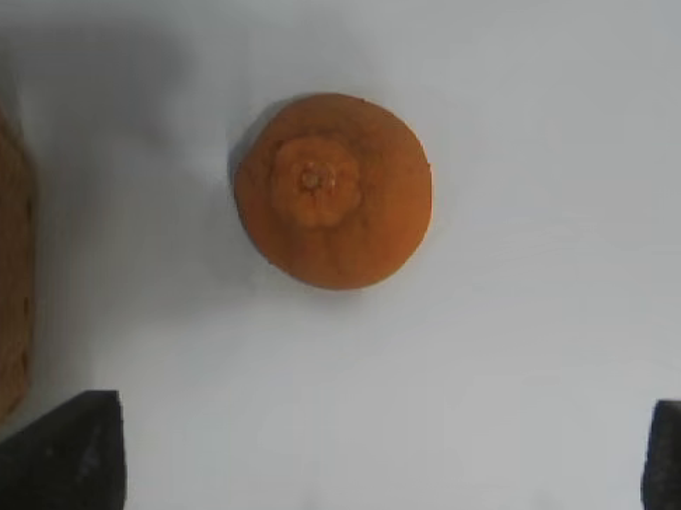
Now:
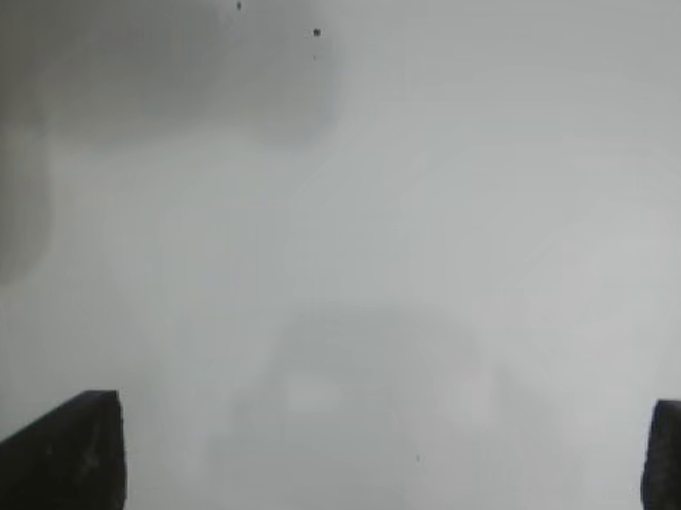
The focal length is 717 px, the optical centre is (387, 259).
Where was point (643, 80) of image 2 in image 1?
hidden
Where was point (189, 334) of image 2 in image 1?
out of view
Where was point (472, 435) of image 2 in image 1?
out of view
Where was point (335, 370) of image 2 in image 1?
out of view
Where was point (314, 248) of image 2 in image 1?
out of view
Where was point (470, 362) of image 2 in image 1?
out of view
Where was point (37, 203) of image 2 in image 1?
out of view
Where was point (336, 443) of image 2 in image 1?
out of view
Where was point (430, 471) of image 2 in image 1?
out of view
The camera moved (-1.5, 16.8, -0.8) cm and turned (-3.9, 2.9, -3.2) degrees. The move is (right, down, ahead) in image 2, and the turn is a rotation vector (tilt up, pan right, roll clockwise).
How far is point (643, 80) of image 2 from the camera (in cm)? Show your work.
In image 1: hidden, so can't triangulate
Depth by eye ~ 35.5 cm
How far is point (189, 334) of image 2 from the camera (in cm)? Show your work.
In image 1: out of view, so can't triangulate
Depth by eye ~ 36.8 cm
